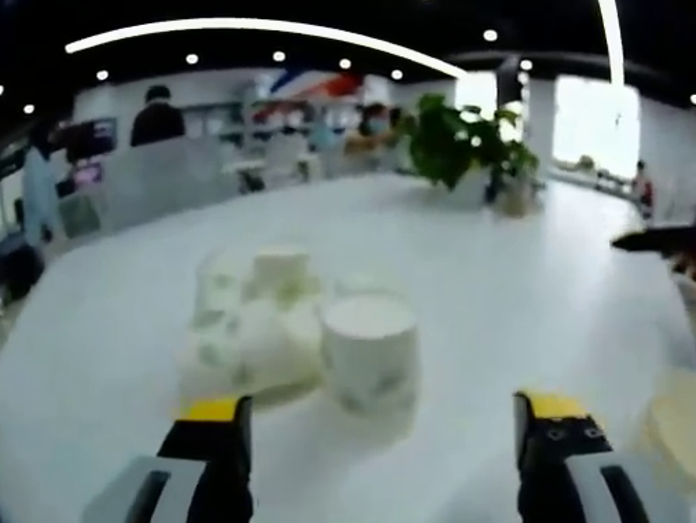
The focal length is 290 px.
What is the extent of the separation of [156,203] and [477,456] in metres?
1.019

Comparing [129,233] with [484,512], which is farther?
[129,233]

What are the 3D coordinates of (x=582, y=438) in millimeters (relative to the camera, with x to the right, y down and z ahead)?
(68, 52, 53)

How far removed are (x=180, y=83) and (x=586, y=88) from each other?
22.213ft

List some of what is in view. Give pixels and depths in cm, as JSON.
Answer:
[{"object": "upright cup", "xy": [369, 351], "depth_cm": 13.4}]

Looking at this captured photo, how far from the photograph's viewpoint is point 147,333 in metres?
0.266

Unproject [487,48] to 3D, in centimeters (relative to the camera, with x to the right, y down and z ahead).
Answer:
(228.6, -372.4, 364.9)

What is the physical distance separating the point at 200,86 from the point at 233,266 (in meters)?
5.198

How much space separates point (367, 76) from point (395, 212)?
20.336 ft

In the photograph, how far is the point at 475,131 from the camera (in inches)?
23.14

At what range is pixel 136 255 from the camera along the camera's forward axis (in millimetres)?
500

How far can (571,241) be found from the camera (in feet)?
1.594

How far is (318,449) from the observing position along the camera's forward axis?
15.6 cm

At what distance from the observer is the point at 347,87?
17.627 ft

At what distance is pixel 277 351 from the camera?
177 millimetres

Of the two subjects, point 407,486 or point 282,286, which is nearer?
point 407,486

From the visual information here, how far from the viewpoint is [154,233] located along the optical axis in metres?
0.645

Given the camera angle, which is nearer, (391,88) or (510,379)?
(510,379)
